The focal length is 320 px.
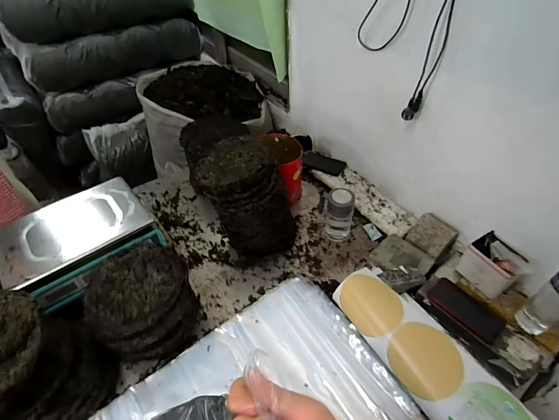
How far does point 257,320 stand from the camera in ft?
2.684

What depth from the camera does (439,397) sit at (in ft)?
2.102

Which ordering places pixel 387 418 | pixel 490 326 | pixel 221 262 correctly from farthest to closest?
pixel 221 262 → pixel 490 326 → pixel 387 418

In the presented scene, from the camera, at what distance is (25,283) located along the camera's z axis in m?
0.731

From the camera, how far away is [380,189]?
1101 mm

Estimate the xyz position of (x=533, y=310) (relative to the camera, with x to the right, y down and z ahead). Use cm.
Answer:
(63.9, 25.3, 76.8)

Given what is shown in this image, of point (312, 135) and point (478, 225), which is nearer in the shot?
point (478, 225)

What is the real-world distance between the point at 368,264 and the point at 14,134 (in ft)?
5.543

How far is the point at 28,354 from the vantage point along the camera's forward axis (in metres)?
0.556

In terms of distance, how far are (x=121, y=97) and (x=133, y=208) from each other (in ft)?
3.654

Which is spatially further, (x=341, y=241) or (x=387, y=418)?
(x=341, y=241)

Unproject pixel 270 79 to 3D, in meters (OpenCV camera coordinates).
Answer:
(-0.040, -0.598, 1.468)

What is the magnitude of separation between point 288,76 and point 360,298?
86.8 centimetres

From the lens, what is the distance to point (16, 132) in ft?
5.122

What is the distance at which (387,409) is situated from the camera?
2.162 feet

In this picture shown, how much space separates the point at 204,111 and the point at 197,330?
79.9 cm

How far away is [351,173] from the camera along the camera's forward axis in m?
1.168

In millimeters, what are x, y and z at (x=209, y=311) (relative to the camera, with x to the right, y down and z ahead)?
(-183, 265, 846)

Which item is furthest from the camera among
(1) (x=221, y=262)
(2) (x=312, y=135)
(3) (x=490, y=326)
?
(2) (x=312, y=135)

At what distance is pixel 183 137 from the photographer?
3.400 ft

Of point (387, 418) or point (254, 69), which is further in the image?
point (254, 69)

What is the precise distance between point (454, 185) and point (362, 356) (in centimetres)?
55.3

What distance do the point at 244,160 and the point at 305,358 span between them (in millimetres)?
506
